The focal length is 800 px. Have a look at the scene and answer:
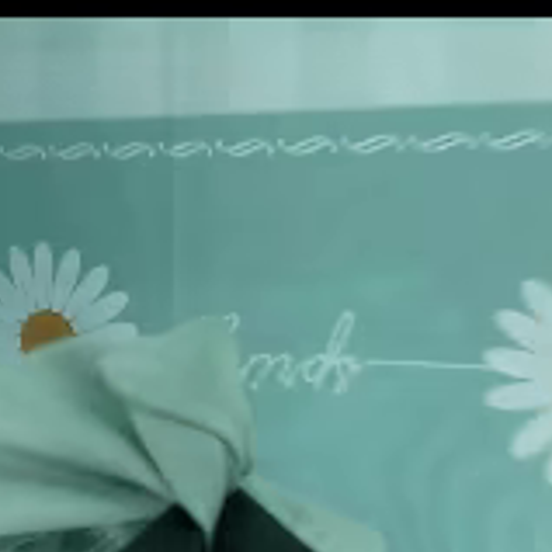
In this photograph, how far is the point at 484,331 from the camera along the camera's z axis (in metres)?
0.416

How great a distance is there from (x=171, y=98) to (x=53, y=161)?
0.080 meters

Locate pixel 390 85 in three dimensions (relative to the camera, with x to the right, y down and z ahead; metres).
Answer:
(0.058, -0.098, 0.429)

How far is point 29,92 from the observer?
472 mm

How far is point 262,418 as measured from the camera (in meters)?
0.442

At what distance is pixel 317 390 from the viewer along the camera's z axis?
43.5cm

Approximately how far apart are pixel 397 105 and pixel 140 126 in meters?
0.142

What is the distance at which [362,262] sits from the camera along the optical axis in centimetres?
43.0

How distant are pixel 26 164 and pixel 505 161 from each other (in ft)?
0.880

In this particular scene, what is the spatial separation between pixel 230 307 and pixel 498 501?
174 millimetres

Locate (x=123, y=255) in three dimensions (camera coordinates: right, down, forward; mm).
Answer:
(-89, -12, 460)

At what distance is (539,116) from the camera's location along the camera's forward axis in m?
0.414

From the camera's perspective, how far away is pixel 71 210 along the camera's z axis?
18.36 inches

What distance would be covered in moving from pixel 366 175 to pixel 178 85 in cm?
11.7

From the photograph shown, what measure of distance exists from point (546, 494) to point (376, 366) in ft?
0.348

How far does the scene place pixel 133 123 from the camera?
0.458 meters

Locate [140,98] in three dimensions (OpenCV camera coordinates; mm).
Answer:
(-77, -100, 457)

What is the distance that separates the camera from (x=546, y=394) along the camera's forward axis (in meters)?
0.409
